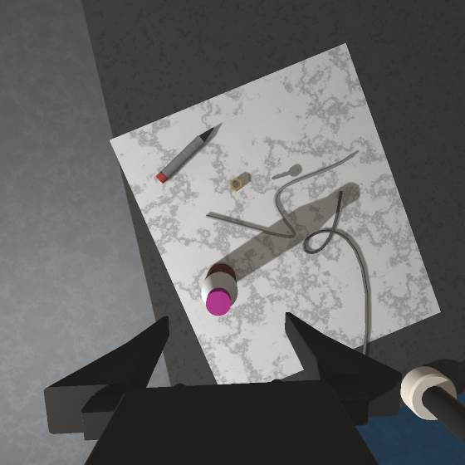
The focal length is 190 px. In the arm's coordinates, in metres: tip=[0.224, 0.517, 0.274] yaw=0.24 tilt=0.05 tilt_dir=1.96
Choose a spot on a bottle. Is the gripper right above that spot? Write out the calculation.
Bottle: pixel (219, 288)
Where the gripper would land: (227, 259)
Gap right in the image ≈ -0.010 m
Gap up in the image ≈ -0.015 m
Image right, in the arm's axes = (cos(yaw), sin(yaw)) = (cos(0.24), sin(0.24)) = (0.971, 0.238)
Image up, in the arm's axes = (-sin(yaw), cos(yaw)) = (-0.238, 0.971)
Move = gap right × image right + gap up × image up = -0.010 × (0.971, 0.238) + (-0.015) × (-0.238, 0.971) = (-0.006, -0.017) m
Goal = tip + move = (0.224, 0.517) + (-0.006, -0.017) = (0.218, 0.500) m
Distance to move = √((-0.006)² + (-0.017)²) = 0.018 m
Lined up (within 0.02 m)? 0.018 < 0.02, so yes
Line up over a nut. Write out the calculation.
Nut: pixel (235, 180)
Where the gripper would land: (227, 259)
Gap right in the image ≈ 0.016 m
Gap up in the image ≈ 0.138 m
Image right, in the arm's axes = (cos(yaw), sin(yaw)) = (cos(0.24), sin(0.24)) = (0.971, 0.238)
Image up, in the arm's axes = (-sin(yaw), cos(yaw)) = (-0.238, 0.971)
Move = gap right × image right + gap up × image up = 0.016 × (0.971, 0.238) + 0.138 × (-0.238, 0.971) = (-0.017, 0.138) m
Goal = tip + move = (0.224, 0.517) + (-0.017, 0.138) = (0.207, 0.655) m
Distance to move = √((-0.017)² + 0.138²) = 0.139 m
Lined up already (within 0.02 m)? 0.139 ≥ 0.02, so no
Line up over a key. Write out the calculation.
Key: pixel (291, 173)
Where the gripper would land: (227, 259)
Gap right in the image ≈ 0.115 m
Gap up in the image ≈ 0.151 m
Image right, in the arm's axes = (cos(yaw), sin(yaw)) = (cos(0.24), sin(0.24)) = (0.971, 0.238)
Image up, in the arm's axes = (-sin(yaw), cos(yaw)) = (-0.238, 0.971)
Move = gap right × image right + gap up × image up = 0.115 × (0.971, 0.238) + 0.151 × (-0.238, 0.971) = (0.076, 0.174) m
Goal = tip + move = (0.224, 0.517) + (0.076, 0.174) = (0.300, 0.691) m
Distance to move = √(0.076² + 0.174²) = 0.190 m
Lined up already (within 0.02 m)? 0.190 ≥ 0.02, so no
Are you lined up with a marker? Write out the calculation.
Marker: pixel (183, 156)
Where the gripper would land: (227, 259)
Gap right in the image ≈ -0.070 m
Gap up in the image ≈ 0.177 m
Image right, in the arm's axes = (cos(yaw), sin(yaw)) = (cos(0.24), sin(0.24)) = (0.971, 0.238)
Image up, in the arm's axes = (-sin(yaw), cos(yaw)) = (-0.238, 0.971)
Move = gap right × image right + gap up × image up = -0.070 × (0.971, 0.238) + 0.177 × (-0.238, 0.971) = (-0.110, 0.155) m
Goal = tip + move = (0.224, 0.517) + (-0.110, 0.155) = (0.114, 0.672) m
Distance to move = √((-0.110)² + 0.155²) = 0.190 m
Lined up (within 0.02 m)? 0.190 ≥ 0.02, so no
